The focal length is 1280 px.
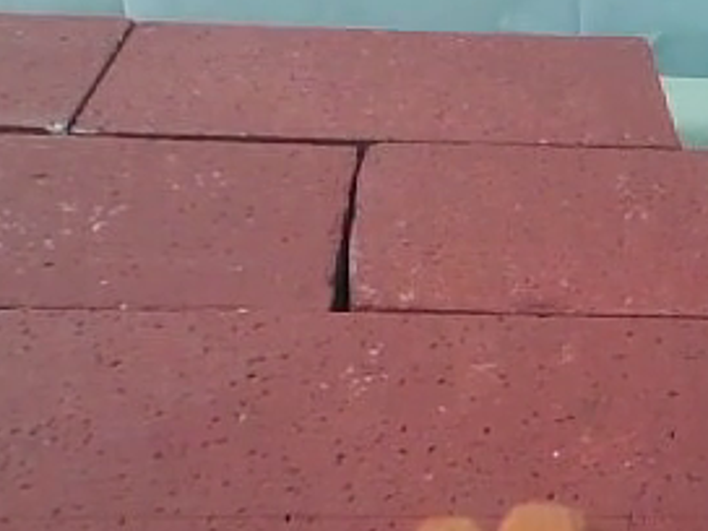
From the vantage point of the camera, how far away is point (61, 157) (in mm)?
492

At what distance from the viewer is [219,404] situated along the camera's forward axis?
360 millimetres

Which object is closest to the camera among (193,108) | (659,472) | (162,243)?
(659,472)

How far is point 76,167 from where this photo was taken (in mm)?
484

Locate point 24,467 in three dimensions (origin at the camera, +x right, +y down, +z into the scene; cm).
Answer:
(-8.3, 5.1, 34.1)

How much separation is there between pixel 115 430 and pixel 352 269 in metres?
0.10

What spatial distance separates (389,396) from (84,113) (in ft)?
0.72

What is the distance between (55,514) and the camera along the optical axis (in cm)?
32.6

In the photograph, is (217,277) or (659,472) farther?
(217,277)

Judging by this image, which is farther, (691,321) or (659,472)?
(691,321)

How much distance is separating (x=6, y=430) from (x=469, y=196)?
0.601ft

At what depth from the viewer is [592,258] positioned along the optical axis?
0.42m

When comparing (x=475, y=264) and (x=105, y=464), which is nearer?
(x=105, y=464)

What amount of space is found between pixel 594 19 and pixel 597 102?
0.18m

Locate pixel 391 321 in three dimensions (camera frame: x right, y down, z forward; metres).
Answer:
(0.012, 0.017, 0.393)

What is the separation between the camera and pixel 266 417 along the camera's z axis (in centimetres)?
35.4

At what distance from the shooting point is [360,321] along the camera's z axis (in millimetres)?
394

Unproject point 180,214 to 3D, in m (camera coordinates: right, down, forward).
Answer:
(-0.059, -0.018, 0.455)

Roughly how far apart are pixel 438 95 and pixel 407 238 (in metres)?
0.12

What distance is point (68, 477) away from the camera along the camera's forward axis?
33.7 centimetres

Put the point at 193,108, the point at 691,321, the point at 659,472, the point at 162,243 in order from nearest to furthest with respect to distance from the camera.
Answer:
the point at 659,472 → the point at 691,321 → the point at 162,243 → the point at 193,108

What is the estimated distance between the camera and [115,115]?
20.49 inches

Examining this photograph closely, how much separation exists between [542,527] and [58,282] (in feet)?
1.07
